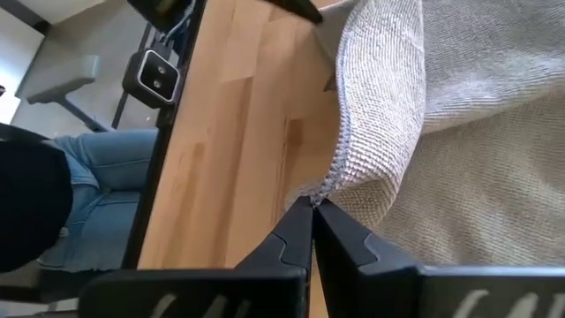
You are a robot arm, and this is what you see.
Tell me which of the surface at x=211, y=115 and the surface at x=213, y=42 sits nearer to the lens. Answer in a sentence.
Answer: Of the surface at x=213, y=42 and the surface at x=211, y=115, the one nearer the lens is the surface at x=211, y=115.
Give me the direct distance from the surface at x=335, y=119 to the surface at x=259, y=68. Answer in a sentence.
Answer: The real-world distance between the surface at x=335, y=119 and the surface at x=259, y=68 is approximately 9.8 centimetres.
Depth estimate for the surface at x=79, y=141, please. Answer in a sentence.
Answer: From the lens, the surface at x=79, y=141 is about 64.6 centimetres away.
Depth check: which is nearer the camera, the surface at x=259, y=68 or the surface at x=120, y=153? Answer in a sentence.
Answer: Of the surface at x=259, y=68 and the surface at x=120, y=153, the one in front from the camera's view is the surface at x=259, y=68.
How far back from the lens is the surface at x=335, y=119? Answer in a sentence.
Answer: The z-distance from the camera to the surface at x=335, y=119 is 22.6 centimetres.
Depth estimate for the surface at x=480, y=207, please. Answer in a sentence.
Answer: As far as I can tell, the surface at x=480, y=207 is 15.9 centimetres from the camera.
How far apart are the surface at x=213, y=42 and the surface at x=120, y=153 in real space, point to point? Answer in a sentence.
Answer: The real-world distance between the surface at x=213, y=42 and the surface at x=120, y=153 is approximately 41.4 centimetres.
How far is the surface at x=480, y=207 from the surface at x=79, y=141? Reply in plain English.
Answer: Straight-line distance, the surface at x=480, y=207 to the surface at x=79, y=141: 75.3 centimetres.
